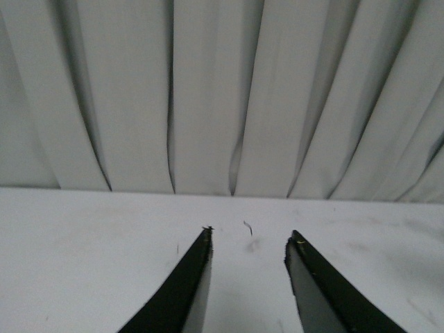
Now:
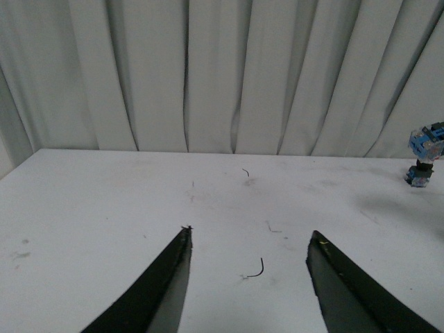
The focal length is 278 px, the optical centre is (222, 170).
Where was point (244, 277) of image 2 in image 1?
out of view
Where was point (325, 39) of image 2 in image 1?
[364, 57]
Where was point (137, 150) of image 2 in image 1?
[109, 189]
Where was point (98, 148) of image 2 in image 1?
[58, 187]
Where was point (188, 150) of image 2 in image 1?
[174, 192]
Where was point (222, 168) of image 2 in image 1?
[217, 221]
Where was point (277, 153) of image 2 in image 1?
[288, 196]
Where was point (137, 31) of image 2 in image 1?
[99, 41]
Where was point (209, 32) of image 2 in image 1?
[201, 45]
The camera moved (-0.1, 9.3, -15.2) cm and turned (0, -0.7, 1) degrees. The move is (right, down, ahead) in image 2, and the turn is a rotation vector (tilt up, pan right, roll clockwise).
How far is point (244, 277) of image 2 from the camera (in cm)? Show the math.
Same point in image 1: out of view, so can't triangulate
Depth by eye ≈ 38.5 cm
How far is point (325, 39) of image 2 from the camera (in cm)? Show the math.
Same point in image 1: (364, 57)
Lens distortion: small
With the camera's turn undone = (364, 57) rotated by (0, 0.7, -1) degrees = (366, 54)
Disparity in x = 366 - 325 = 41 px
Pixels from centre = 366 - 222 = 144 px
Depth = (focal length * move right - pixels from centre * move ahead) / disparity = (278 * (-0.1) - 144 * (-15.2)) / 41 = (-27.8 - (-2188.8)) / 41 = 2161 / 41 = 52.7 cm
